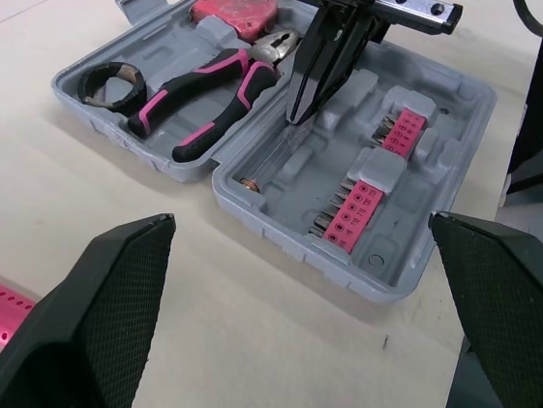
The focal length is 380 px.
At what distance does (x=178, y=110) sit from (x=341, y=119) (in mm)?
107

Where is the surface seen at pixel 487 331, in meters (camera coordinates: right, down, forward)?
(0.044, 0.026, 0.077)

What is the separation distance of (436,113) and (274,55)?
0.404ft

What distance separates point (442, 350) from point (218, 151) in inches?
6.22

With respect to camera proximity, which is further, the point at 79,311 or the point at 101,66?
the point at 101,66

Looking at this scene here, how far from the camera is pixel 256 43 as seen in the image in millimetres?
286

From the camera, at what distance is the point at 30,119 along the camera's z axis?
243mm

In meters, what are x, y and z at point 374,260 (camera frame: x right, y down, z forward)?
(0.053, 0.029, 0.198)

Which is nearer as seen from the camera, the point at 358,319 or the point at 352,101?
the point at 358,319

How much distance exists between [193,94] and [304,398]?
19.4 centimetres

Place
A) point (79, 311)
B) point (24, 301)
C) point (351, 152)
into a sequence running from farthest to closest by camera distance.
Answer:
point (351, 152), point (24, 301), point (79, 311)

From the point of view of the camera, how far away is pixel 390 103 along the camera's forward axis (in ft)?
0.854

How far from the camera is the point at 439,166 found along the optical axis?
234mm

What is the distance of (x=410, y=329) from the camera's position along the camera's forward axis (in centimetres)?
18.9

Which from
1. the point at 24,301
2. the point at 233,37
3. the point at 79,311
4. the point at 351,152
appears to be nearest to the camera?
the point at 79,311

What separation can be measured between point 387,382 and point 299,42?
246 millimetres

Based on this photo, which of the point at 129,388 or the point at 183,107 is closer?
the point at 129,388

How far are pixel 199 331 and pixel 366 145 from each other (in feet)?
0.493

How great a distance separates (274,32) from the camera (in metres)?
0.309

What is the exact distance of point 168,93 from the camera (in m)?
0.241

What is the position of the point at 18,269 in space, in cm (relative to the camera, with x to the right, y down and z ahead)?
(-12.7, 3.3, 19.1)

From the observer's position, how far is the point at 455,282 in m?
0.091

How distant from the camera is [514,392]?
0.069m
